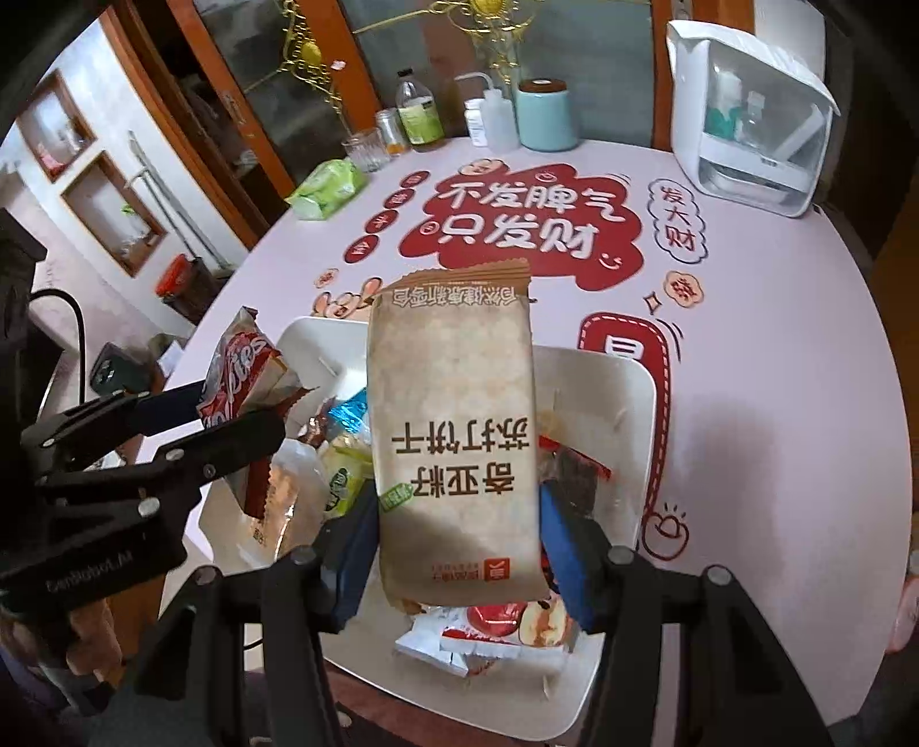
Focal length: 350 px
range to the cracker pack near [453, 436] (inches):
4.5
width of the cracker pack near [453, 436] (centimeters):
5.5
